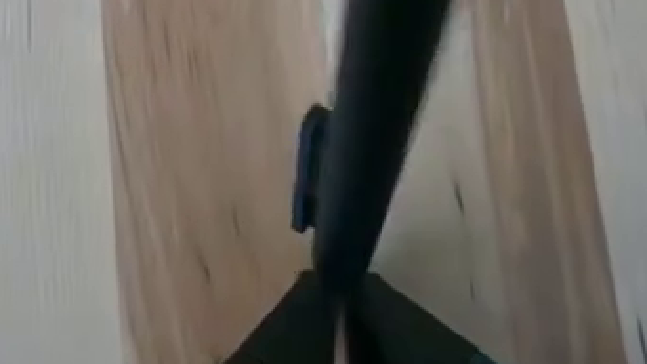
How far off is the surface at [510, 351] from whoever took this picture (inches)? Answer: 4.1 in.
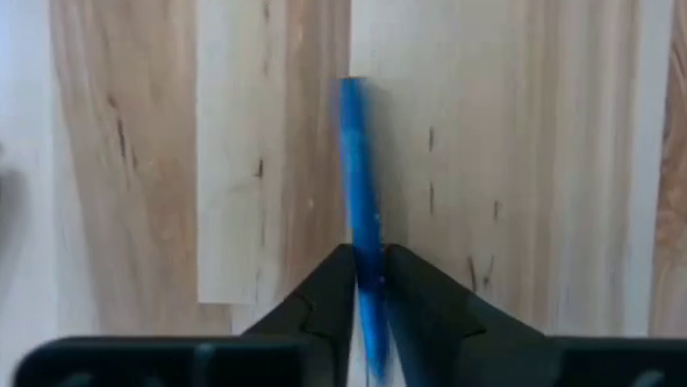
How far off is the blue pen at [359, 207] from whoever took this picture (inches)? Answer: 3.7 in.
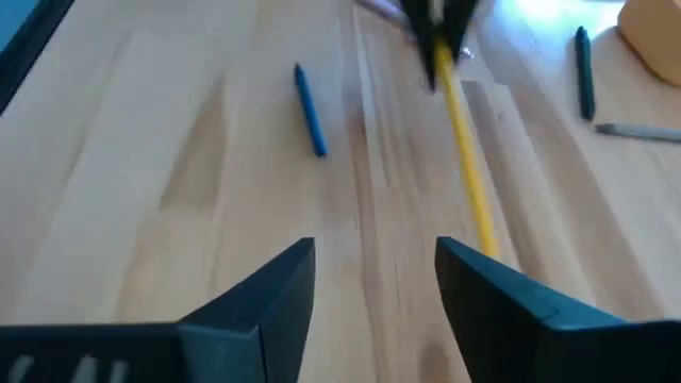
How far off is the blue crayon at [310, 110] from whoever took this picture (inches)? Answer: 9.3 in.
